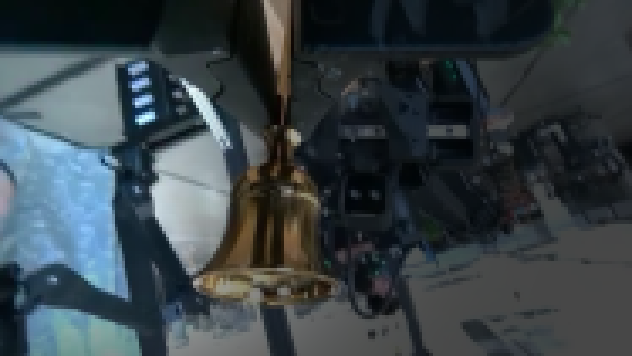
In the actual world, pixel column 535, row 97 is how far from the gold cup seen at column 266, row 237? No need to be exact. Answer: Approximately 4.8m
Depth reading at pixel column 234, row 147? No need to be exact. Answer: Approximately 0.6m
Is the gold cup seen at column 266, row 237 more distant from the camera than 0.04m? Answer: Yep
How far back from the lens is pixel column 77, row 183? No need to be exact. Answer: Approximately 2.3m
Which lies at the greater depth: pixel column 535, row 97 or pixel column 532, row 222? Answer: Pixel column 532, row 222
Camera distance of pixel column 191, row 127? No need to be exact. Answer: Approximately 0.7m
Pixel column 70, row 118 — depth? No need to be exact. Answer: Approximately 2.0m
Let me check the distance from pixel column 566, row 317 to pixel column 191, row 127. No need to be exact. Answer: Approximately 5.5m
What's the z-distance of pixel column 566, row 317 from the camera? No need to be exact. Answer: Approximately 4.2m
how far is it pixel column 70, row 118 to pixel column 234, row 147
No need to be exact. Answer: Approximately 1.9m
